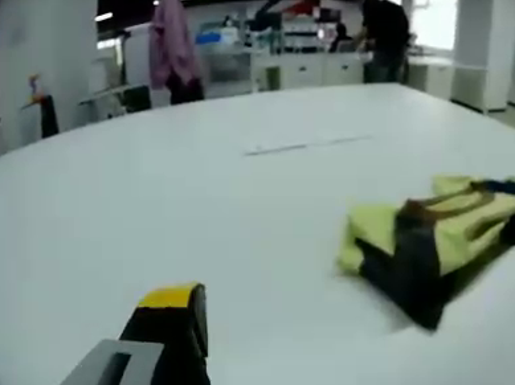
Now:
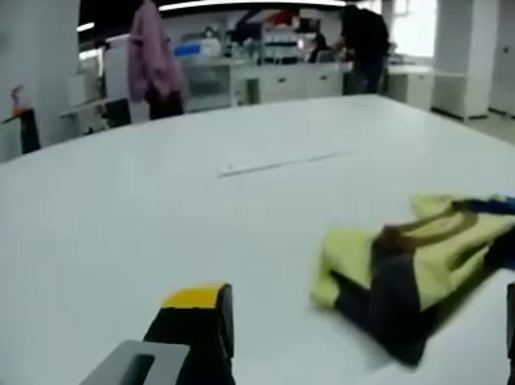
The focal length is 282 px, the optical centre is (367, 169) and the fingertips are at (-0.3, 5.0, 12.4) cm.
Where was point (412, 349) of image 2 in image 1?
[431, 313]
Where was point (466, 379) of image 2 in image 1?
[483, 344]
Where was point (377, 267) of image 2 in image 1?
[400, 236]
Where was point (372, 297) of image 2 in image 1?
[395, 263]
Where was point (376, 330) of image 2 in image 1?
[397, 294]
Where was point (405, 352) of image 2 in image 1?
[424, 316]
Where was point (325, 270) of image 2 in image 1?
[350, 238]
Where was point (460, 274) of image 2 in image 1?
[477, 245]
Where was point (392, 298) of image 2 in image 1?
[414, 265]
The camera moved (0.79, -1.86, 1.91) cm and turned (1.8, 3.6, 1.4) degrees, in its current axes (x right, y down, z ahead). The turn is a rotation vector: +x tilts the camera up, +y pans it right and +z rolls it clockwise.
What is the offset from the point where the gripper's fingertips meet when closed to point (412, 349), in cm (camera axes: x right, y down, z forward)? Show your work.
In image 1: (431, 313)
Lens distortion: too large to triangulate
Depth by eye ≈ 20.1 cm
Right of the camera ≈ 3.8 cm
Down from the camera ≈ 15.3 cm
Offset = (right, down, depth) - fingertips = (3.8, 15.3, 20.1) - (-0.3, 5.0, 12.4) = (4.1, 10.3, 7.7) cm
Between the fingers? no
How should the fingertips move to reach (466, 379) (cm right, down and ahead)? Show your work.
In image 1: (483, 344)
Lens distortion: too large to triangulate
Depth by eye ≈ 17.0 cm
Right of the camera ≈ 8.0 cm
Down from the camera ≈ 17.0 cm
Offset = (right, down, depth) - fingertips = (8.0, 17.0, 17.0) - (-0.3, 5.0, 12.4) = (8.3, 12.0, 4.6) cm
Between the fingers? no
